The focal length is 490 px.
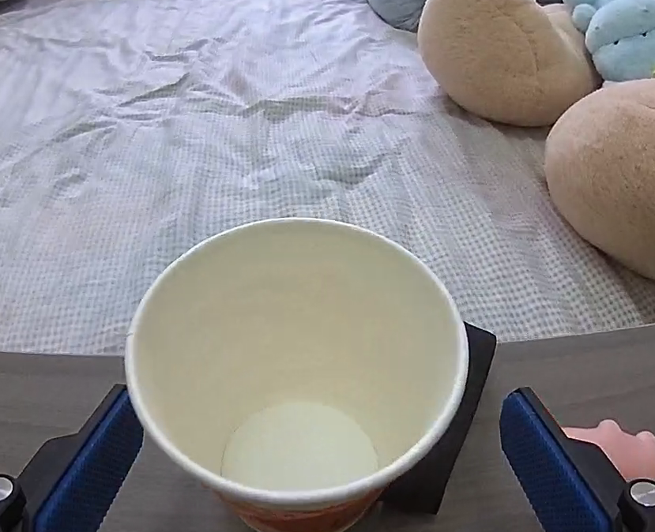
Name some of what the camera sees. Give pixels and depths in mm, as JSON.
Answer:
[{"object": "pink pig toy", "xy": [617, 442], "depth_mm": 128}, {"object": "empty paper cup", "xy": [295, 376], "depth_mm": 139}, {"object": "bed", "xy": [164, 140], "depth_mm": 488}]

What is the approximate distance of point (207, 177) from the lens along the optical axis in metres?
0.441

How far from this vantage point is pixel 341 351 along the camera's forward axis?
13.3cm

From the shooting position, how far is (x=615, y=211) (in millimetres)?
319

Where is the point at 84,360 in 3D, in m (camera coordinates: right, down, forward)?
(-0.100, 0.039, 0.180)

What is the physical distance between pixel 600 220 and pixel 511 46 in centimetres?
24.8

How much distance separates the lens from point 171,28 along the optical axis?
0.788 m

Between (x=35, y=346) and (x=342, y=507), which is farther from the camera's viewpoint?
(x=35, y=346)

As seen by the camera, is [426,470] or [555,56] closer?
[426,470]

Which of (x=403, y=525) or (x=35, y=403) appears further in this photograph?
(x=35, y=403)

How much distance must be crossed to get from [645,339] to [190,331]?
20.7 centimetres

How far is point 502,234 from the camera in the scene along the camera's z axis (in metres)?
0.403

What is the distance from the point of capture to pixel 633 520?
0.063m

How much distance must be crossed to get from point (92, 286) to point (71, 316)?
3.0 centimetres

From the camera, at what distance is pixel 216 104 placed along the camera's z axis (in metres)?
0.554

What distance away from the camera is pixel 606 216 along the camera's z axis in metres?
0.331

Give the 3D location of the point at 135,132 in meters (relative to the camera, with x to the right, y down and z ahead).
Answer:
(-0.216, -0.150, 0.502)

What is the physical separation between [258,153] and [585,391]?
1.264 ft
